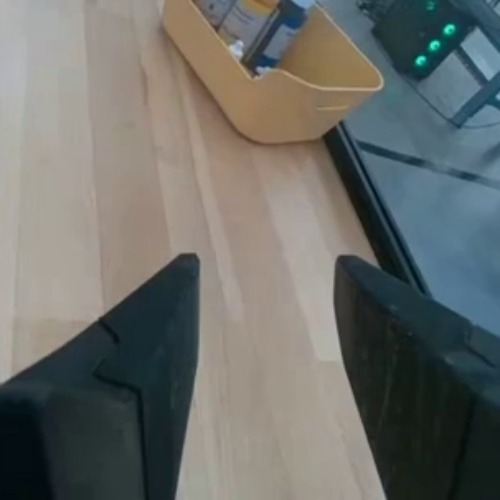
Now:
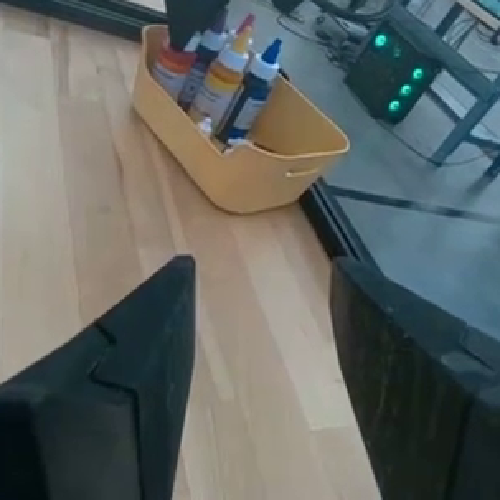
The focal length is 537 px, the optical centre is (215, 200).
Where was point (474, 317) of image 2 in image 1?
[474, 281]
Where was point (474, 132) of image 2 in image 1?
[499, 96]
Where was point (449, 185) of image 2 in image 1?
[466, 148]
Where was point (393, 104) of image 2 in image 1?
[419, 60]
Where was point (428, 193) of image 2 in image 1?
[444, 154]
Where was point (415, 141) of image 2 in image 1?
[437, 99]
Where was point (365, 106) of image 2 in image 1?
[390, 59]
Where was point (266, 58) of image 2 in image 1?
out of view
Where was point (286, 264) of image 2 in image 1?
[306, 199]
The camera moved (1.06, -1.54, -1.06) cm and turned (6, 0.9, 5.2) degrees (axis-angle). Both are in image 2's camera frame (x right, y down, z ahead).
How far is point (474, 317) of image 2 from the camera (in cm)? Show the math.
Same point in image 1: (474, 281)
Lens distortion: small
Corrected for the turn = (474, 281) rotated by (-6, -0.9, -5.2) degrees = (477, 315)
Parallax in x = 477 - 474 = 3 px, too small to triangulate
Estimated depth ≈ 219.7 cm
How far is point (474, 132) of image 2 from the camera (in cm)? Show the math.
Same point in image 1: (499, 96)
Lens distortion: small
Corrected for the turn = (499, 96) rotated by (-6, -0.9, -5.2) degrees = (476, 130)
Parallax in x = 476 - 474 = 2 px, too small to triangulate
Estimated depth ≈ 347.0 cm
